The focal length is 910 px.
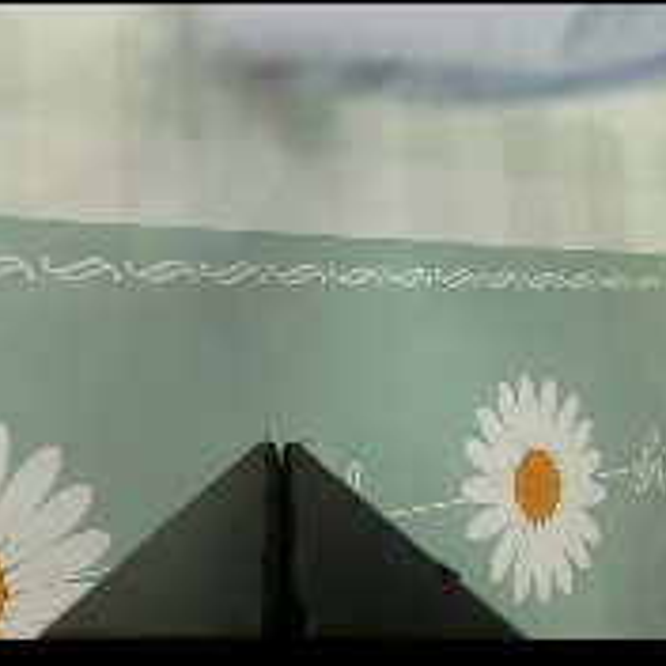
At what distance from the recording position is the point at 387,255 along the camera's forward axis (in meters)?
0.446

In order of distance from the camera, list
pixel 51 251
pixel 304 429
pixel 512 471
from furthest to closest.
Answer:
pixel 512 471, pixel 304 429, pixel 51 251

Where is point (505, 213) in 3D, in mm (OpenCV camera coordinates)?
(95, -66, 505)

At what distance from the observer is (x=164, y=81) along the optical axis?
37.8 cm

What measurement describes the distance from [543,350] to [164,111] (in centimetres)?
25.3

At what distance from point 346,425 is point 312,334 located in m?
0.045

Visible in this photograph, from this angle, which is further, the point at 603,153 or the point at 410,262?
the point at 603,153

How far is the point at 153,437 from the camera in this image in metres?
0.355

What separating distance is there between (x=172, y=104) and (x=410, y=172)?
13.7 centimetres

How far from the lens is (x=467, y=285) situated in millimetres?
480

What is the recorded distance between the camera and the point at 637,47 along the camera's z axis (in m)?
0.610

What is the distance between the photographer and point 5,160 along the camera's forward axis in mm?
331

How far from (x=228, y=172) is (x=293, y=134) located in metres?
0.042

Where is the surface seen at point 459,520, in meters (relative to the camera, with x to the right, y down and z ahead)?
(0.063, 0.093, 0.454)

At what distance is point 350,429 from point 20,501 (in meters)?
0.156

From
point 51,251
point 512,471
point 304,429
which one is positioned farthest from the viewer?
point 512,471

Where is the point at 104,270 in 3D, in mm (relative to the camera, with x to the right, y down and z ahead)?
(-89, -24, 351)

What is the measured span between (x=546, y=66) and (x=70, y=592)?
0.401 meters

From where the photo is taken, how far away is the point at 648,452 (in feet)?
1.852

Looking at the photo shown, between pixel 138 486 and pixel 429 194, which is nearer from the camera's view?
pixel 138 486

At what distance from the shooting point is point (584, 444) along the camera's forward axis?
526 millimetres

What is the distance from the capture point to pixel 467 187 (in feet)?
1.602

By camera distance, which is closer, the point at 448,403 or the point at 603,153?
the point at 448,403
